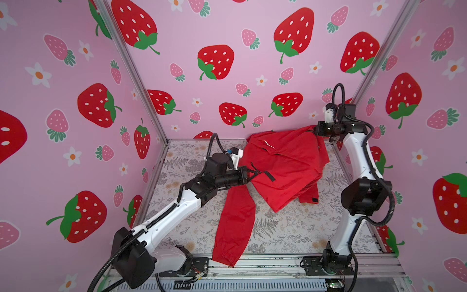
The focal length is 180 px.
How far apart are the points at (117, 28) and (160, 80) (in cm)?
25.6
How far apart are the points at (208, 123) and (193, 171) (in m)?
0.333
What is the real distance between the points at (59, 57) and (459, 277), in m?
1.407
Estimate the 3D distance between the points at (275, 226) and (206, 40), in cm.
93.0
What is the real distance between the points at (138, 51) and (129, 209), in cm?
75.5
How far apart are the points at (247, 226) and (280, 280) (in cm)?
24.7
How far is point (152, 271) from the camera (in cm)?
45.0
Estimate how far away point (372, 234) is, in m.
0.851
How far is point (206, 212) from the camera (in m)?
0.909
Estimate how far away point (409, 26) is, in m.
0.723
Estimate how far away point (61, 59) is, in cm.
54.9
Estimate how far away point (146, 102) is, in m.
0.998
